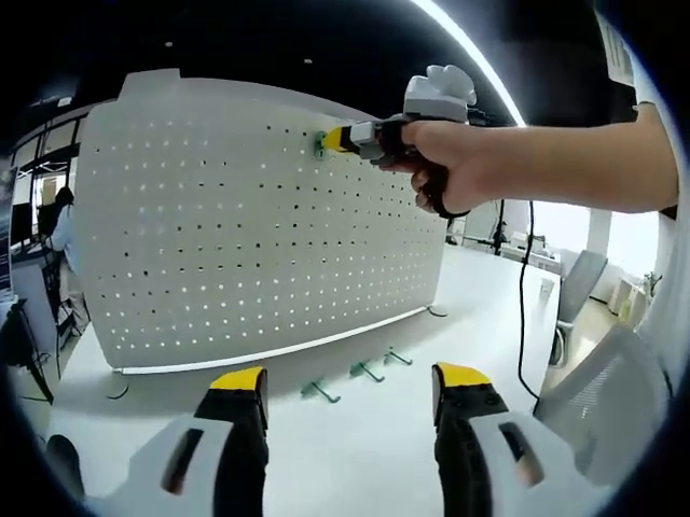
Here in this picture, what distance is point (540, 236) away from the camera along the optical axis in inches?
117.34

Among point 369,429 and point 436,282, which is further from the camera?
point 436,282

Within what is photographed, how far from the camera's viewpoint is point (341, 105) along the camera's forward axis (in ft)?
9.018

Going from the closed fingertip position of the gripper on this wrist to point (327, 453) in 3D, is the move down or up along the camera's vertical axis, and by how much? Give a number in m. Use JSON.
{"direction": "down", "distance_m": 0.151}

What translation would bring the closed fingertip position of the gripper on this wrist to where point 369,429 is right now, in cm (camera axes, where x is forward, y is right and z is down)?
(9.3, 2.7, 14.6)

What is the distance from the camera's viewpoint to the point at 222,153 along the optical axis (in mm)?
220

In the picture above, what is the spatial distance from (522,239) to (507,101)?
229.8 cm

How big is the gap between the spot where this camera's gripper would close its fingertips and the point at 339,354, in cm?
26.0

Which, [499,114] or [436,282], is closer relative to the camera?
[436,282]

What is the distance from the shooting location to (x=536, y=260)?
259.0cm

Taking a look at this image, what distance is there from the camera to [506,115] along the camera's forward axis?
237.0cm

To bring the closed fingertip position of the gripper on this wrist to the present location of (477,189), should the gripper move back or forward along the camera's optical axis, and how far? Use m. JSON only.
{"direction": "forward", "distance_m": 0.031}

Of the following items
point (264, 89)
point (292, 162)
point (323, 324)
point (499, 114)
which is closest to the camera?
point (292, 162)

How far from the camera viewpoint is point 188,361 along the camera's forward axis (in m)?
0.250

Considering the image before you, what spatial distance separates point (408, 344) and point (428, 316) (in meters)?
0.151

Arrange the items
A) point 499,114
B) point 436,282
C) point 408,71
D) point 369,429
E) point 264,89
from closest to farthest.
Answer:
point 369,429 < point 436,282 < point 408,71 < point 264,89 < point 499,114

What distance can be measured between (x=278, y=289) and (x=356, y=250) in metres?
0.143

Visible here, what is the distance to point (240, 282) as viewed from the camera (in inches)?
11.01

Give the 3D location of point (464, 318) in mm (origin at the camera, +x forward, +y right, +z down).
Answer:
(525, 300, 143)

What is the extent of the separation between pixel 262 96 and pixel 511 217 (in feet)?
17.899

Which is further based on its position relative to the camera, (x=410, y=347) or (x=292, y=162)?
(x=410, y=347)

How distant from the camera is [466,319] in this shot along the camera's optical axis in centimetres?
52.2

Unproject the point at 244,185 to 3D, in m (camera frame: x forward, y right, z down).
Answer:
(0.249, -0.128, -0.095)

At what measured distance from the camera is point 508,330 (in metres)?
0.460

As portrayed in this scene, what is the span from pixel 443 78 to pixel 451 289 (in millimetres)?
701

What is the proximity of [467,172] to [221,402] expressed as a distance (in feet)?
0.689

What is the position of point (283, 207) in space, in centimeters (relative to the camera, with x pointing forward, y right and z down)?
(28.7, -8.6, -7.4)
